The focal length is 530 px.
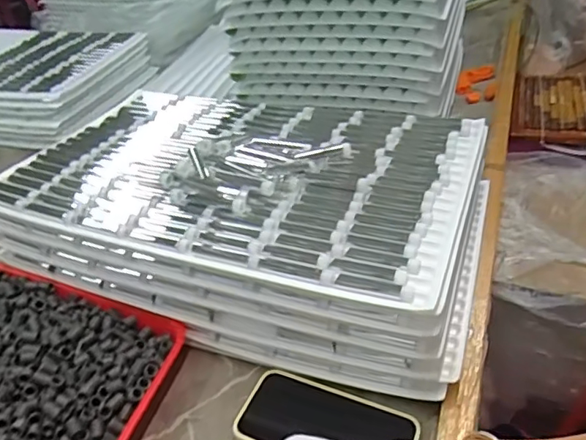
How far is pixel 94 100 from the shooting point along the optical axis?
990 mm

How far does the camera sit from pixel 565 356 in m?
0.945

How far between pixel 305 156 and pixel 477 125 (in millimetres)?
209

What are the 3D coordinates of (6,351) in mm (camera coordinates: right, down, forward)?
(-262, 120, 477)

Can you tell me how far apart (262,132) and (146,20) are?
670 mm

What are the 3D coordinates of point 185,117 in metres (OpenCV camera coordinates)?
(-0.140, -0.133, 0.686)

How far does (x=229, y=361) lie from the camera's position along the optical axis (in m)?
0.531

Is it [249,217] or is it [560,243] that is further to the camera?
[560,243]

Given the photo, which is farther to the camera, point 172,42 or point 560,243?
point 172,42

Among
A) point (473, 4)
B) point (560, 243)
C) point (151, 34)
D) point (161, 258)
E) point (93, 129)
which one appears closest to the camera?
point (161, 258)

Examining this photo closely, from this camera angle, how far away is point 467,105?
3.120 feet

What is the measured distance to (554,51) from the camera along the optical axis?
1.793 m

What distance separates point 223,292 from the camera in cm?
47.5

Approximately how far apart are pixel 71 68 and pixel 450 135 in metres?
0.748

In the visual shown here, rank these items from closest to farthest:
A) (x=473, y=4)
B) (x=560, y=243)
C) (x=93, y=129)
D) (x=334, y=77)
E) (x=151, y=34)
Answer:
(x=93, y=129) → (x=334, y=77) → (x=560, y=243) → (x=151, y=34) → (x=473, y=4)

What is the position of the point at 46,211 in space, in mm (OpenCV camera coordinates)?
(-249, -9, 528)

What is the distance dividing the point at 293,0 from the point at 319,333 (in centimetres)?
46.7

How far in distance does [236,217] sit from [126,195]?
0.434 feet

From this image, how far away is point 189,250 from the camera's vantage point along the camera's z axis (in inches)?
18.42

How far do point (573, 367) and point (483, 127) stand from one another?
0.576m

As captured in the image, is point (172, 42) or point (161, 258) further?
point (172, 42)

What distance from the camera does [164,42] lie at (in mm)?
1218

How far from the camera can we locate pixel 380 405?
18.10 inches
